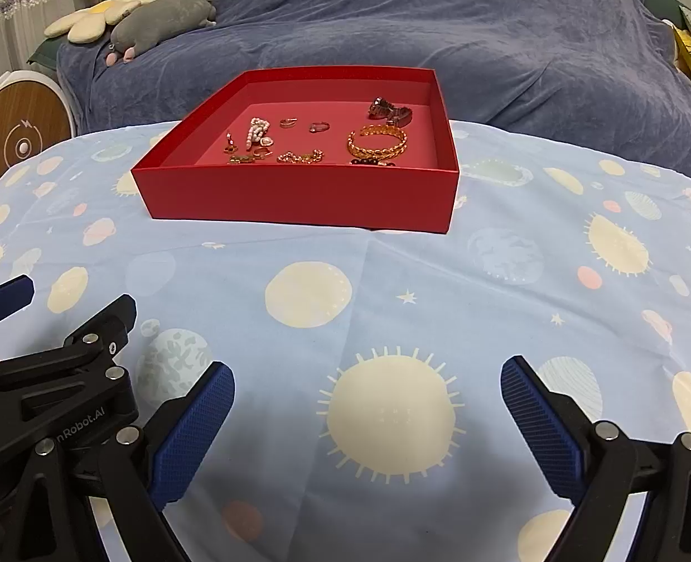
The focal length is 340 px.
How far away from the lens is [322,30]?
73.6 centimetres

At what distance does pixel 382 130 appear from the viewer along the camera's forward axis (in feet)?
1.06

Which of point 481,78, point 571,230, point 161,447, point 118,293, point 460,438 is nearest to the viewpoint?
point 161,447

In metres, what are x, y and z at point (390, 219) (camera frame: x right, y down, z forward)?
(0.030, -0.041, 0.225)

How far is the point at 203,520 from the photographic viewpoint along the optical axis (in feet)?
0.39

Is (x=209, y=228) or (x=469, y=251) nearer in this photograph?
(x=469, y=251)

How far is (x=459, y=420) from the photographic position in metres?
0.15

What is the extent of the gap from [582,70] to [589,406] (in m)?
0.90

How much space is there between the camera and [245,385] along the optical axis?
165mm

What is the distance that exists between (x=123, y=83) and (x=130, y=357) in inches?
42.13

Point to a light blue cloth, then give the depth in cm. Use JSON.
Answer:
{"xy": [531, 291], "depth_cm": 19.4}

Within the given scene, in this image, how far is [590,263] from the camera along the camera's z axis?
20.5 cm

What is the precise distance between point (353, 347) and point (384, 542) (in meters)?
0.10

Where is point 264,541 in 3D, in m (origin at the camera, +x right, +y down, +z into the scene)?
(-0.036, 0.113, 0.114)

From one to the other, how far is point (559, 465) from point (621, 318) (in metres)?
0.17

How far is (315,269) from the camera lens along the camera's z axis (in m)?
0.21

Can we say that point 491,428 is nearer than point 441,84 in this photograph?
Yes

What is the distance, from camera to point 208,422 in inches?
3.58
